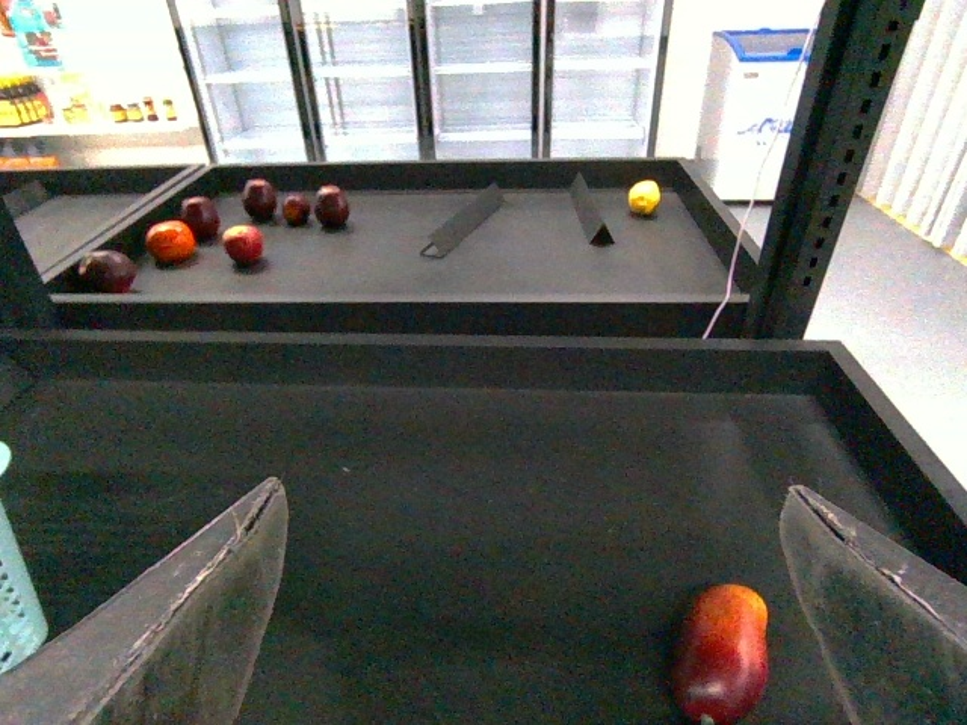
Tell me how the hand must move, in its own frame, to be at the apple near (x=721, y=650).
Answer: The move is 6.5 inches right, 12.8 inches down and 7.8 inches forward.
